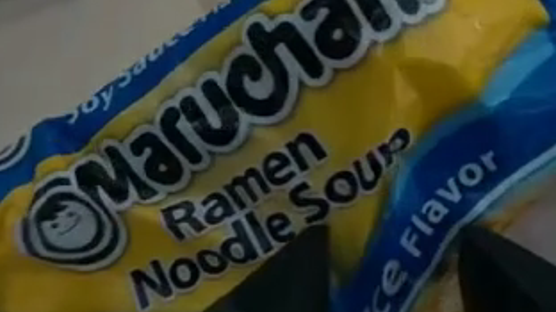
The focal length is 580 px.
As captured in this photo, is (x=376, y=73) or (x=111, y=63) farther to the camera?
(x=111, y=63)

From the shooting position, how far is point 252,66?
11.0cm

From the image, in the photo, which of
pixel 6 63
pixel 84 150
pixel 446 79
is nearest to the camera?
pixel 446 79

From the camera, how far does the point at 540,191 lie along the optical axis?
0.100 metres

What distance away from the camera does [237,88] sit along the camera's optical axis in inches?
4.38

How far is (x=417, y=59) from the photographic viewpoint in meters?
0.099

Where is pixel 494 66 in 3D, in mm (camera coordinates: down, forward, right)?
(-16, 98, 38)

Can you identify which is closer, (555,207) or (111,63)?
(555,207)

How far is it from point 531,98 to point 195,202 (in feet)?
0.218

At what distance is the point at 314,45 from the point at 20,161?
68 millimetres

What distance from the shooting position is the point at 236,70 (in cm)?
11.1

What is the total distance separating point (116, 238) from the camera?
4.77 inches

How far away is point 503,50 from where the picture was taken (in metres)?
0.099

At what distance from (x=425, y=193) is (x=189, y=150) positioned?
0.046m

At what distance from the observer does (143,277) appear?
12.1cm

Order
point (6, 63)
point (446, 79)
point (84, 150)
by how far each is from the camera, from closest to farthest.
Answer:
point (446, 79) → point (84, 150) → point (6, 63)

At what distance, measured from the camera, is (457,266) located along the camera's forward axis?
4.00 inches

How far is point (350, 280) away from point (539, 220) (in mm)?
37

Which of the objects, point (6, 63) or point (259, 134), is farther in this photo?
point (6, 63)

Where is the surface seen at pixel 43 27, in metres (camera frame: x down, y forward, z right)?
(-0.041, 0.191, -0.073)

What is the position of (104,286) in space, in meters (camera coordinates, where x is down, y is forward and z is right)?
(0.027, 0.123, -0.035)

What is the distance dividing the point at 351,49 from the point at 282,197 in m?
0.031
